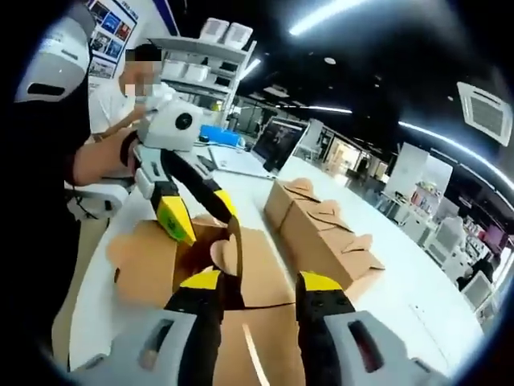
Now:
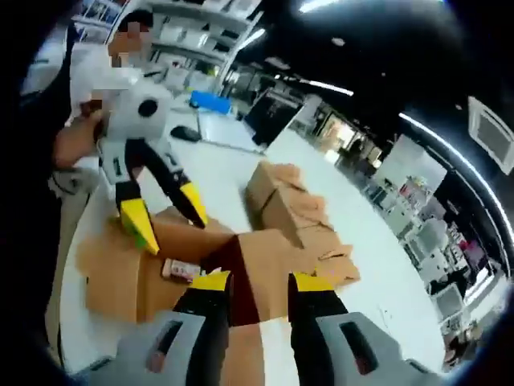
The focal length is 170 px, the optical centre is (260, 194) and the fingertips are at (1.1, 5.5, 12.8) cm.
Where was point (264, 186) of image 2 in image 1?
[282, 200]
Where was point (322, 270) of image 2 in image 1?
[345, 261]
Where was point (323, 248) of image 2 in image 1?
[343, 243]
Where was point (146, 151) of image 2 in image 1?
[180, 161]
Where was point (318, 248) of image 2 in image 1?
[339, 244]
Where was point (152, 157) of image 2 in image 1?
[185, 166]
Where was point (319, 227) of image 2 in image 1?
[337, 228]
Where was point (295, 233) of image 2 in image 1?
[316, 234]
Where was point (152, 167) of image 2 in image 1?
[183, 179]
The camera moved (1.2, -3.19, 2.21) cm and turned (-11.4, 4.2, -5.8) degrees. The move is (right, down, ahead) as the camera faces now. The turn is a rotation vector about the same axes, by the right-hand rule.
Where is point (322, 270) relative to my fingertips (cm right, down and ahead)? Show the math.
Same point in image 1: (345, 261)
Lens distortion: noticeable, but triangulation still works here
With the camera's turn undone = (345, 261) rotated by (11.4, -4.2, 5.8) degrees = (321, 230)
Disparity in y = 230 − 270 = -40 px
Pixels from centre = 230 − 194 = 36 px
Depth = (focal length × move down − pixels from centre × move ahead) / disparity = (170 × (-3.19) − 36 × 2.21) / (-40) = (-542.3 − 79.56) / (-40) = -621.86 / (-40) = 15.5 cm
Right of the camera ≈ 6.4 cm
Down from the camera ≈ 7.9 cm
From the fingertips = (right, down, depth) − fingertips = (6.4, 7.9, 15.5) − (1.1, 5.5, 12.8) = (5.3, 2.4, 2.7) cm
Is that point where the fingertips would close? no
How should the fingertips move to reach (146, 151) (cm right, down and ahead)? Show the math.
Same point in image 1: (180, 161)
Lens distortion: too large to triangulate
Estimated depth ≈ 13.4 cm
Right of the camera ≈ -11.1 cm
Down from the camera ≈ -4.2 cm
From the fingertips = (right, down, depth) − fingertips = (-11.1, -4.2, 13.4) − (1.1, 5.5, 12.8) = (-12.2, -9.7, 0.6) cm
Is that point where the fingertips would close? no
